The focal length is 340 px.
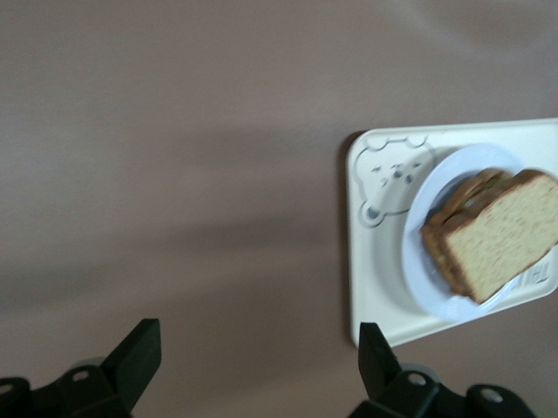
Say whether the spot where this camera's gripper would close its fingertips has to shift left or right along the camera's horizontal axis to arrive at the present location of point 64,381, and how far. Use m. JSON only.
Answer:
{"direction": "left", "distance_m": 0.057}

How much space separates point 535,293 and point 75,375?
617 millimetres

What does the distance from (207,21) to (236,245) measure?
209 millimetres

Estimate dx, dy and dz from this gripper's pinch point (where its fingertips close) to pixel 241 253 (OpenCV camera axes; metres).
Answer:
(-0.031, -0.020, 0.180)

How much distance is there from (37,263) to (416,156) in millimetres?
400

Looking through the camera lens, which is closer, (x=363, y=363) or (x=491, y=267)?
(x=363, y=363)

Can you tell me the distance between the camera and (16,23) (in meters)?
0.25

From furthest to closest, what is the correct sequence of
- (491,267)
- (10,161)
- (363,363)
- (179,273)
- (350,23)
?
(491,267)
(350,23)
(179,273)
(10,161)
(363,363)

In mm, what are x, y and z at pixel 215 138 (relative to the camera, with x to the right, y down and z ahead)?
(-62, -70, 318)

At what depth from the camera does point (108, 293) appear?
306 millimetres

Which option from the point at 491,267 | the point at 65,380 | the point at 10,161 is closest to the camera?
the point at 65,380

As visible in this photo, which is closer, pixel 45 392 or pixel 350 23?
pixel 45 392

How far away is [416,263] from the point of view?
38.4cm

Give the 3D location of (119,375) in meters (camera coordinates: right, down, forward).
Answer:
(-0.056, 0.056, 0.116)

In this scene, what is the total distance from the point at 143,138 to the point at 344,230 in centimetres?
22.9

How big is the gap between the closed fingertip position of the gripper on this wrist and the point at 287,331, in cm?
22.6

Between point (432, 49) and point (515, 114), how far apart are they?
0.534ft

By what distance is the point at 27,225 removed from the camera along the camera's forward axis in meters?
0.28

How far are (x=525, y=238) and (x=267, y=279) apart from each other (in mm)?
286

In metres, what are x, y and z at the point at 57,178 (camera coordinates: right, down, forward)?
(-0.186, -0.028, 0.278)

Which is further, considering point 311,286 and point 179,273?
point 311,286

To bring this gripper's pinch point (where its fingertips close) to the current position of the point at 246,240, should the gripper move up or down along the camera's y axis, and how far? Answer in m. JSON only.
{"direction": "up", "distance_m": 0.034}

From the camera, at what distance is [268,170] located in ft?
1.12

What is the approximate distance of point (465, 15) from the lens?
15.55 inches

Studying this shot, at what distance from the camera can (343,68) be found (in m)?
0.35

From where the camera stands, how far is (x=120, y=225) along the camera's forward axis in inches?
11.83

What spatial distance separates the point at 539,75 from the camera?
1.485 feet
